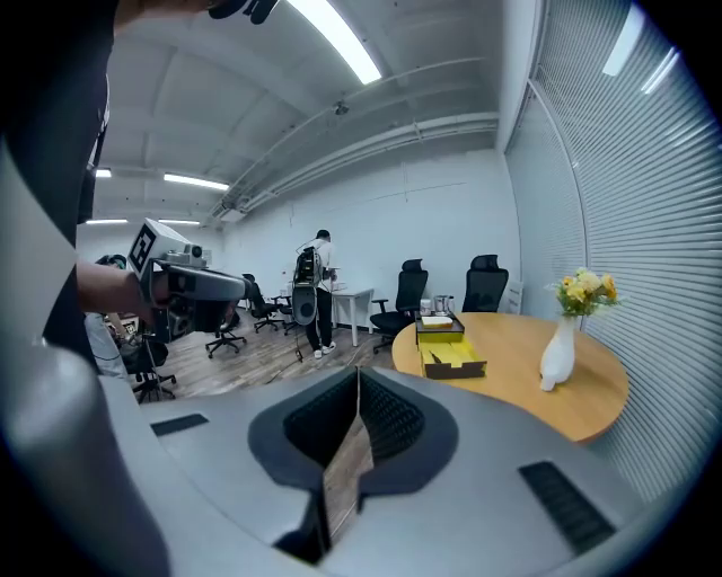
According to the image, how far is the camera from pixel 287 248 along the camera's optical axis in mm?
3457

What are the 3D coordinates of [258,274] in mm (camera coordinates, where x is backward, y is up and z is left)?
(-4022, 266, 2736)

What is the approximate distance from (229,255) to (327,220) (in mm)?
4423

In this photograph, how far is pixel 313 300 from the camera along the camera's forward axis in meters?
1.862

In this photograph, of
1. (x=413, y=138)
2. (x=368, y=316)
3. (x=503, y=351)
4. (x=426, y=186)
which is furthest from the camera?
(x=368, y=316)

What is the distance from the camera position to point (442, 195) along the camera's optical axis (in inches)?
79.06

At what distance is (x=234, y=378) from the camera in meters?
1.446

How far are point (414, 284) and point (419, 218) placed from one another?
3.073 ft

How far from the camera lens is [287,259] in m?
3.475

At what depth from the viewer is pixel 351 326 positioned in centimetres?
291.2

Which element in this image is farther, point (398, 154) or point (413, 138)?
point (398, 154)

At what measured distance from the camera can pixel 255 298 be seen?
2713mm

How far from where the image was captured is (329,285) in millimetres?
2038

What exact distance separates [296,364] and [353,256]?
1.785 meters

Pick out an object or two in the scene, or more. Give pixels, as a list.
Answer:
- box [452, 361]

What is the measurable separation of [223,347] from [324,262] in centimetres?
216.5

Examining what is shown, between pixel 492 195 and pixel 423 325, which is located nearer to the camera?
pixel 423 325

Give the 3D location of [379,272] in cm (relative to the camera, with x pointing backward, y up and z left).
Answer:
(-253.2, 18.7, -24.4)
